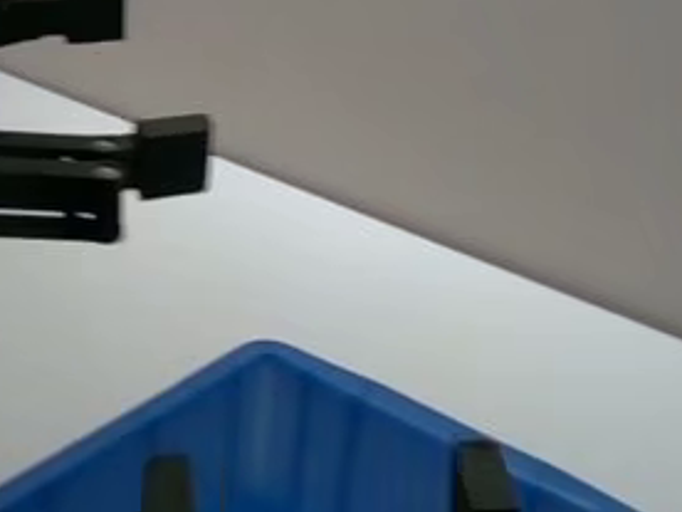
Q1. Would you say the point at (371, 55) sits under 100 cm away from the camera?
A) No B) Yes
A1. B

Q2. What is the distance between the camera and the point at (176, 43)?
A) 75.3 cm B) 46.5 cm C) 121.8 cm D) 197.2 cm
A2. A

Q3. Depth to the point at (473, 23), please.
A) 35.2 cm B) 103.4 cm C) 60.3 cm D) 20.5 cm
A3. C

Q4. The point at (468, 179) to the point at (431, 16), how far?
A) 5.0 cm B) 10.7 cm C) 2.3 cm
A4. B

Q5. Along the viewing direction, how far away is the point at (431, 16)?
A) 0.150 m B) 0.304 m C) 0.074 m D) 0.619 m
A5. D

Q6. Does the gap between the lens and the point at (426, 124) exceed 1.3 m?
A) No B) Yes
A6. A

